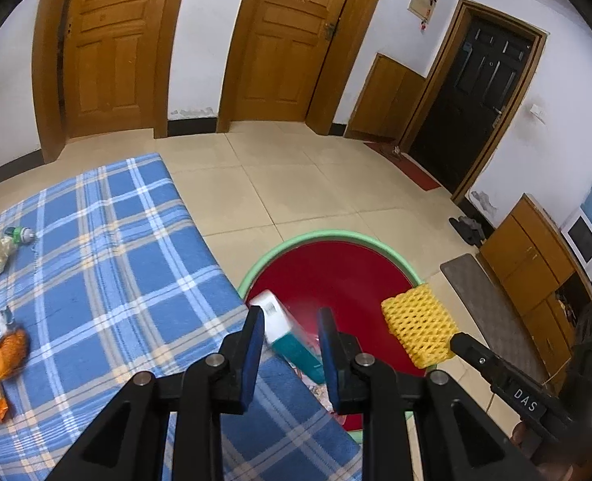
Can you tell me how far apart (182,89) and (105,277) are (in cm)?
154.1

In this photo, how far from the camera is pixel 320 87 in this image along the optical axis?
1840mm

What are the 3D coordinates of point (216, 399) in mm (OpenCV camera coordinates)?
(-23, 46, 59)

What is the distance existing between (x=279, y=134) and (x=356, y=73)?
32.63 inches

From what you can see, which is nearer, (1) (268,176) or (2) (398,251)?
(2) (398,251)

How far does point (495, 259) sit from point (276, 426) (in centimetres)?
173.5

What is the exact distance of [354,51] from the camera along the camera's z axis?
145.8 centimetres

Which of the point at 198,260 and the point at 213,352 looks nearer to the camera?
the point at 213,352

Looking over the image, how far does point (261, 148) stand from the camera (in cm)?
156.1

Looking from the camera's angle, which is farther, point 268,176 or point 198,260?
point 268,176

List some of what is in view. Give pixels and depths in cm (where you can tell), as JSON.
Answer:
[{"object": "grey mat", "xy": [481, 294], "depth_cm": 114.7}, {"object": "blue plaid cloth", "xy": [109, 265], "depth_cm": 17.9}, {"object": "net", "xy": [417, 326]}]

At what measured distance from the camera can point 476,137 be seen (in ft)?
5.49

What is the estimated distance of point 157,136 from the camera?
1377 millimetres

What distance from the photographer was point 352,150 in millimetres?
1945

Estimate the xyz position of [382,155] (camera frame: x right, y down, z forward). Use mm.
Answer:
(808, -799, 2101)

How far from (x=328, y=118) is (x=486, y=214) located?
1610 mm

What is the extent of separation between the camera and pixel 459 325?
0.94m

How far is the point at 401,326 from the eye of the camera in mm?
205
